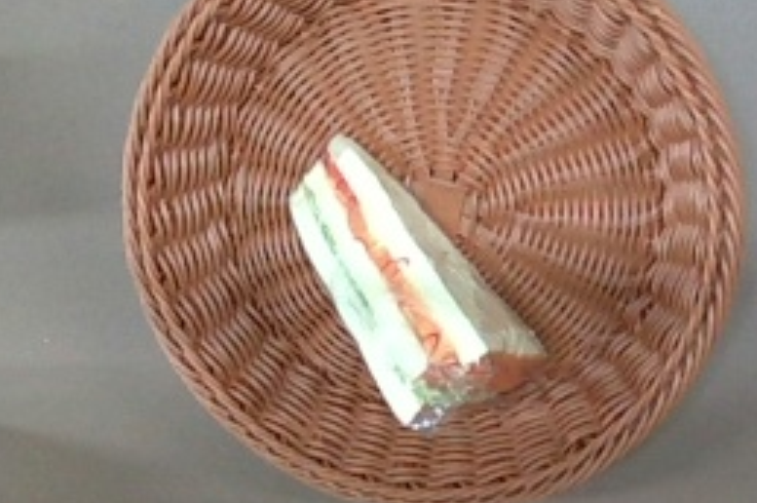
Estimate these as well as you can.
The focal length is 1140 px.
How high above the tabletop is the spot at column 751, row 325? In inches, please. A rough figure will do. 0 in.
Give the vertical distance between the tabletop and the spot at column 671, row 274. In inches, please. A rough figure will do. 1 in.
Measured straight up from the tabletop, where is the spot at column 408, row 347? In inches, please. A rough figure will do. 4 in.
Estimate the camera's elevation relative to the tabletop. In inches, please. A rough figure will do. 23 in.
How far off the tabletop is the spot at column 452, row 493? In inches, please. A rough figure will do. 2 in.
